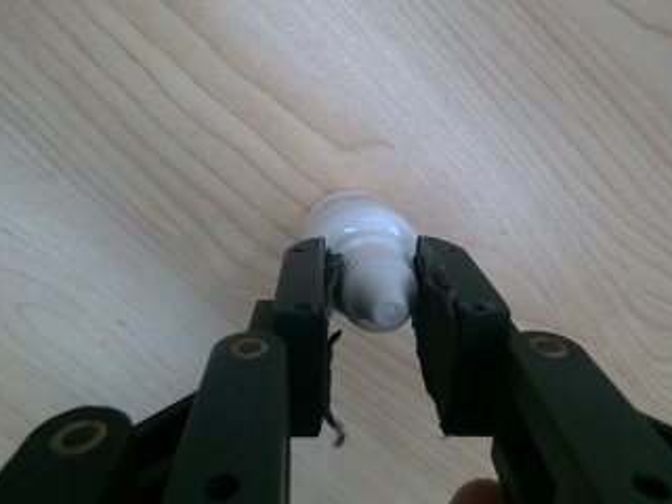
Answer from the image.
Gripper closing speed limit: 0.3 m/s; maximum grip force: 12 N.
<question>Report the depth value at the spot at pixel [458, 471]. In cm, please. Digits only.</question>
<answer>18.7</answer>
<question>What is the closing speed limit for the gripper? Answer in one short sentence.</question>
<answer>The gripper's closing speed limit is 0.3 m/s.</answer>
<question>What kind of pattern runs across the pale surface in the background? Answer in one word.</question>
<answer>Woodgrain</answer>
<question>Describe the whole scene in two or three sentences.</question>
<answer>A black two-jawed gripper reaches in from the bottom of the photo and has a small white bottle with a tapered cap between its jaws. Behind it is a light-coloured wooden surface. A bit of what looks like a fingertip shows at the bottom edge.</answer>
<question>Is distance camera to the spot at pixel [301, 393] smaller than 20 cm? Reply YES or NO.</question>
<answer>YES</answer>
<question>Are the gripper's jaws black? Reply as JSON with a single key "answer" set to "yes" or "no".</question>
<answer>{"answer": "yes"}</answer>
